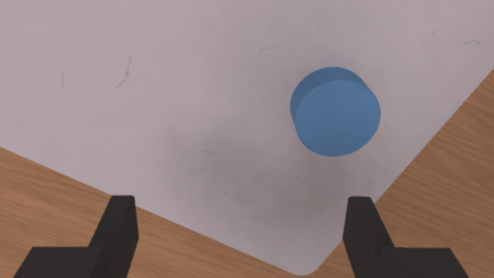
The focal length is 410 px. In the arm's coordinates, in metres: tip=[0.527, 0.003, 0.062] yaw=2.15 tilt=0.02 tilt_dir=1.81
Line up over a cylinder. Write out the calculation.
Cylinder: pixel (334, 111)
Where the gripper would land: (235, 84)
Offset right in the picture ≈ 0.058 m
Offset up in the picture ≈ -0.007 m
Picture right, in the arm's axes = (cos(yaw), sin(yaw)) = (cos(2.15), sin(2.15)) = (-0.547, 0.837)
Picture up, in the arm's axes = (-sin(yaw), cos(yaw)) = (-0.837, -0.547)
Move = offset right · picture right + offset up · picture up = 0.058 · (-0.547, 0.837) + (-0.007) · (-0.837, -0.547) = (-0.026, 0.052) m
Goal = tip + move = (0.527, 0.003) + (-0.026, 0.052) = (0.501, 0.055) m
Length of the move = √((-0.026)² + 0.052²) = 0.058 m
Lined up before moving (within 0.02 m)? 0.058 ≥ 0.02, so no
